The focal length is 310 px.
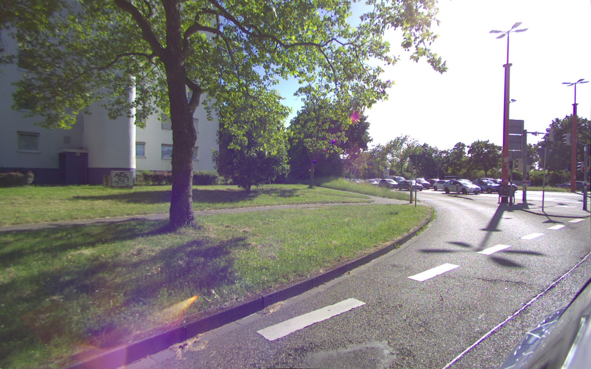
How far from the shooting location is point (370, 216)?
11690mm

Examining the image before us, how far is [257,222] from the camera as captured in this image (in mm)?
9585

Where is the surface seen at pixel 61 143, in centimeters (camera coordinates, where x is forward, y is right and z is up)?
(2310, -1739, 271)

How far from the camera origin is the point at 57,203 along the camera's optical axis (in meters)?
12.1

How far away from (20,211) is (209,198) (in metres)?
8.00

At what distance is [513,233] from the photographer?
9.05 m

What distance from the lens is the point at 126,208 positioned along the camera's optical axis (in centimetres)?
1237

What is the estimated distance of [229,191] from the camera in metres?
20.1

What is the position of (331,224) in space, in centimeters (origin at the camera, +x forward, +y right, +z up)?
(928, 121, -127)

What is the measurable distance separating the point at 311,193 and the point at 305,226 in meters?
13.3

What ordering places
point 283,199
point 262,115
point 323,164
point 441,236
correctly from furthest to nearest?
point 323,164 > point 283,199 > point 262,115 > point 441,236

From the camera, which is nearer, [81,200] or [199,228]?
[199,228]

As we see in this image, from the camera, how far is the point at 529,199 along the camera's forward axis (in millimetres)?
23690

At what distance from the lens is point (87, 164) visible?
2227 cm

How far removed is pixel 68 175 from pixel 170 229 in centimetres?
1864

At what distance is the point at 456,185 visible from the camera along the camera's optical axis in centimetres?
3541

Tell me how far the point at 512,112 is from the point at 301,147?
2301 cm

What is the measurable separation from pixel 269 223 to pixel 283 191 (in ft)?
40.9

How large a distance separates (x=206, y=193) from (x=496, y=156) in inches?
3173

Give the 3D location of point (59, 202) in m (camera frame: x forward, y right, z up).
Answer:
(12.40, -9.44, -0.85)

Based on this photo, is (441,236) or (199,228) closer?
(199,228)

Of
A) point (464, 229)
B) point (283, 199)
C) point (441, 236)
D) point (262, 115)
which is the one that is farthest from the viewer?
point (283, 199)

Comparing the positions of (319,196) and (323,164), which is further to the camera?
(323,164)
